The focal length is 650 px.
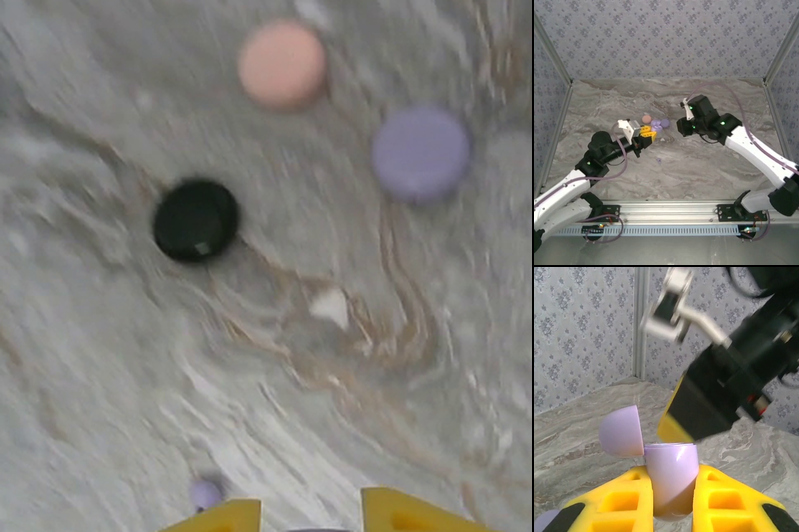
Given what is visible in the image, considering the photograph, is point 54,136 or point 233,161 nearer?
point 233,161

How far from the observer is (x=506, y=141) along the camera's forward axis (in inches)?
12.82

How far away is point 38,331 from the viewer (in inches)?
15.02

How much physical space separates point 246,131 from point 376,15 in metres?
0.099

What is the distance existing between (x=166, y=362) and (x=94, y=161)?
13.7 cm

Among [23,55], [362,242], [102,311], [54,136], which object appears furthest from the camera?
[23,55]

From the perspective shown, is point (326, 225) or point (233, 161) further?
point (233, 161)

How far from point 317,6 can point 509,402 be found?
25.0 cm

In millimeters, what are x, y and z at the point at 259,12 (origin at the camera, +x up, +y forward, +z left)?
(154, 396, 3)

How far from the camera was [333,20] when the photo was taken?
0.378 meters

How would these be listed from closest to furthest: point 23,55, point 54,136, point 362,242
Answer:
point 362,242, point 54,136, point 23,55

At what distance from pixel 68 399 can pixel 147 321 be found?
0.204ft

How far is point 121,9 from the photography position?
43.1 centimetres

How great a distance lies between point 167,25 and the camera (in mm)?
415

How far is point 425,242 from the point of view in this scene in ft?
1.064

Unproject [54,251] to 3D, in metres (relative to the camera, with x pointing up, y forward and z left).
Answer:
(0.008, 0.394, 0.127)

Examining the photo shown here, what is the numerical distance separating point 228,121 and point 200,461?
0.629ft

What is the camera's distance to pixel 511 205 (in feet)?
1.035

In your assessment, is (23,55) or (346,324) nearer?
(346,324)

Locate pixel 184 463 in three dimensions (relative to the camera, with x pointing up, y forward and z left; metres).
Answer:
(-0.102, 0.332, 0.042)

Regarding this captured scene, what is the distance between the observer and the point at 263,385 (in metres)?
0.330

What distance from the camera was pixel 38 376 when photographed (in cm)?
37.3

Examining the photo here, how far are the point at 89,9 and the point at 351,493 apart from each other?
0.348 metres
